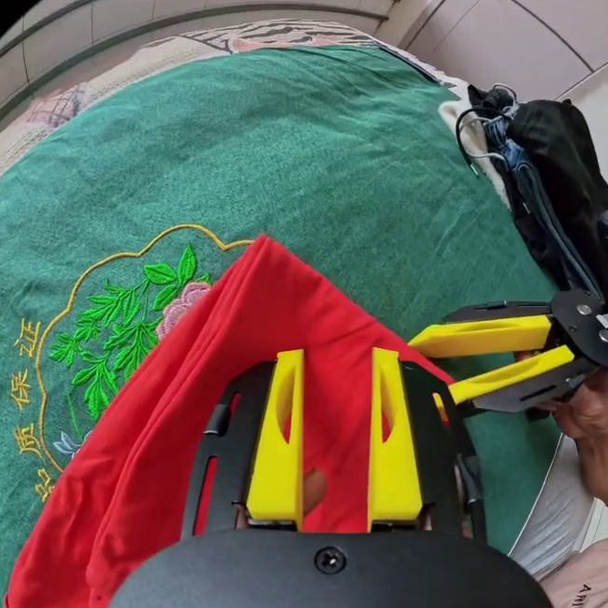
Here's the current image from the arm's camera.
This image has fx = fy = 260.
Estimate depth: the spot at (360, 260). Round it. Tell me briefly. Measured from the camera, the spot at (360, 260) is 0.24 meters away.
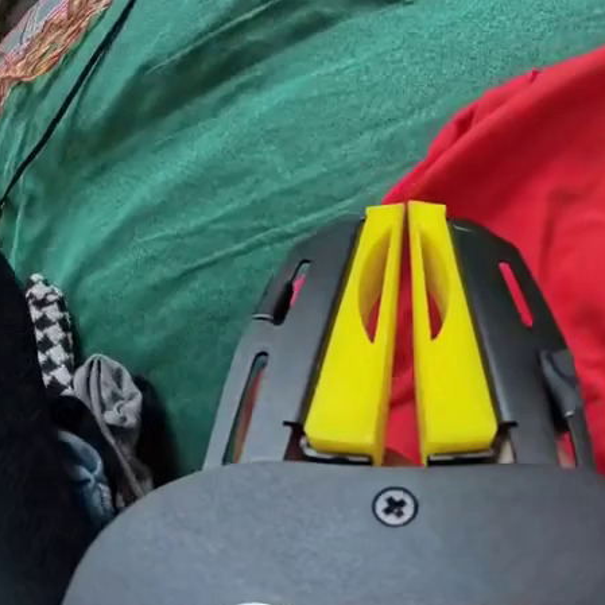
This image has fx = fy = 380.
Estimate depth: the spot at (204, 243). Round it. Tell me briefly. Measured from the camera, the spot at (204, 243) is 0.31 meters away.
